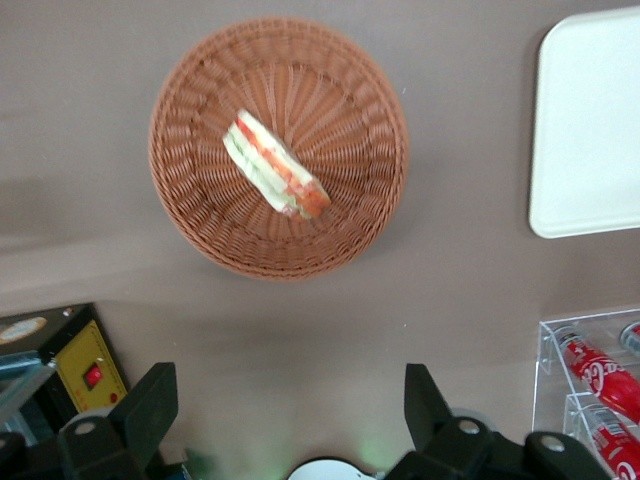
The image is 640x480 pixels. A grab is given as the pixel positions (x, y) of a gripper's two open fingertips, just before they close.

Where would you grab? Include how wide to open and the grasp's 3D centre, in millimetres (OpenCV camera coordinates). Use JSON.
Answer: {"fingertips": [[267, 216], [312, 149]], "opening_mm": 84, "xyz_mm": [-34, -62, 396]}

